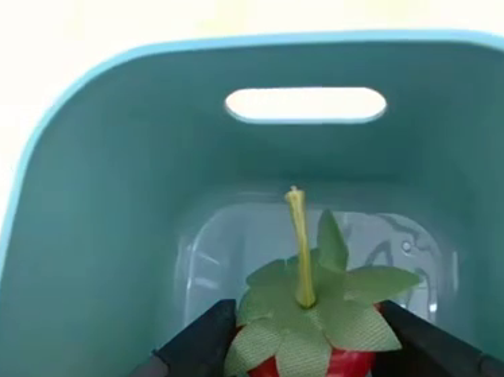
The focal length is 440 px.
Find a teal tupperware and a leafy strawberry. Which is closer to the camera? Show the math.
Teal tupperware: pixel (462, 181), depth ≈ 10.7 cm
Leafy strawberry: pixel (313, 334), depth ≈ 8.5 cm
Compare the depths: 8.5 < 10.7
Closer to the camera: leafy strawberry
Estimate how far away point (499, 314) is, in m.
0.10
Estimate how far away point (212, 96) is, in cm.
9.6
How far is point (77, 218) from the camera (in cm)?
9.8
